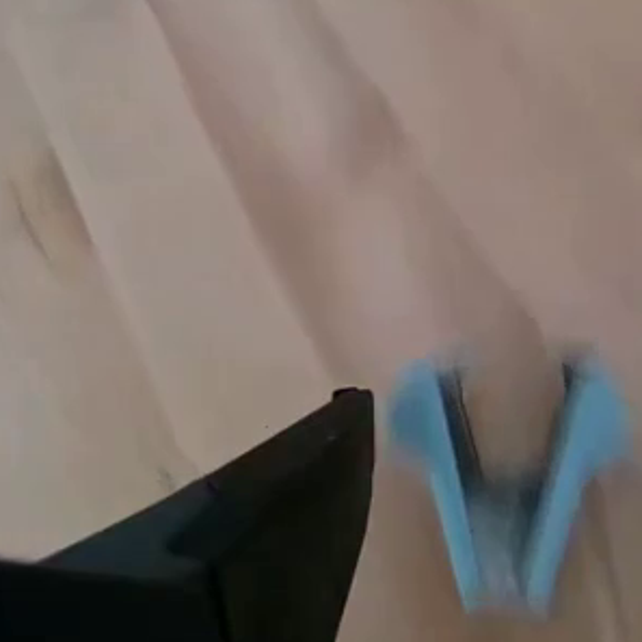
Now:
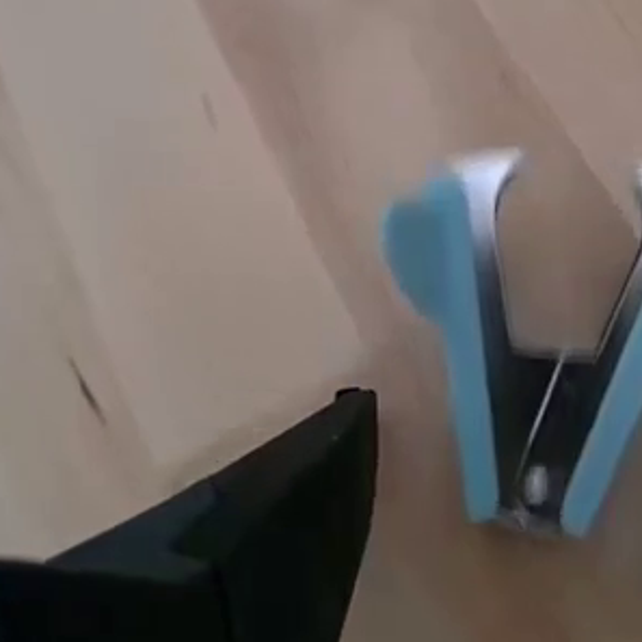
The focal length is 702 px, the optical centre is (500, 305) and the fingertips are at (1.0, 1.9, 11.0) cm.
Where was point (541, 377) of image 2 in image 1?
[501, 501]
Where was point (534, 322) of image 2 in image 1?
[498, 458]
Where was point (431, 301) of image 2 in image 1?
[419, 449]
